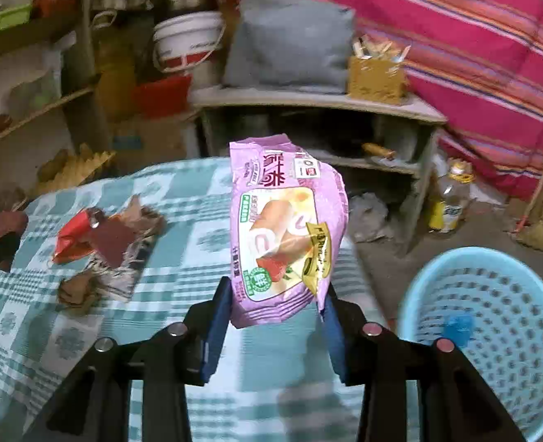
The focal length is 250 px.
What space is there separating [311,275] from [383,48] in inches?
30.55

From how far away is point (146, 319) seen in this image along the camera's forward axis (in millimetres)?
224

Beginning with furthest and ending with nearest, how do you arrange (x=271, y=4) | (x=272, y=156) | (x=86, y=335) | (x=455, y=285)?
(x=271, y=4)
(x=455, y=285)
(x=86, y=335)
(x=272, y=156)

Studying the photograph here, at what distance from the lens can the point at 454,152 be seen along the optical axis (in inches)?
37.32

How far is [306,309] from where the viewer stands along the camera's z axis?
0.228m

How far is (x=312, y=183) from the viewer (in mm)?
130

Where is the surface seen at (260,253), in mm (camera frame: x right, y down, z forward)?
(-5, 14, 112)

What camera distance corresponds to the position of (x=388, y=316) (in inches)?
28.64

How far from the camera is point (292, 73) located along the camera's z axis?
70.6 cm

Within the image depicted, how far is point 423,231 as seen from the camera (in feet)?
3.245

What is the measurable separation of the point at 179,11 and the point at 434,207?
1.289 m

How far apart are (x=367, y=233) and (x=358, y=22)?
0.846 metres

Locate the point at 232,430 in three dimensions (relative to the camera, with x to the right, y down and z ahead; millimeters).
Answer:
(-30, 159, 141)

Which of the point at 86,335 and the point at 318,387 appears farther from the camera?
the point at 86,335

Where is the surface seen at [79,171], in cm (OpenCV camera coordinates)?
(-66.4, -16.6, 67.6)

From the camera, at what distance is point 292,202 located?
0.403 feet

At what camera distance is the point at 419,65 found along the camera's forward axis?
735 mm

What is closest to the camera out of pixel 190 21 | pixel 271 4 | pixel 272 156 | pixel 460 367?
pixel 460 367

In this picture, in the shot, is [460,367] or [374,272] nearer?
[460,367]

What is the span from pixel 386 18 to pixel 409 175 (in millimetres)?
627

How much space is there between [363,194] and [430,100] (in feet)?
1.689

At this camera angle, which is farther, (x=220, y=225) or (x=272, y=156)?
(x=220, y=225)

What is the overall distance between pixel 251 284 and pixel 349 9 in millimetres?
821
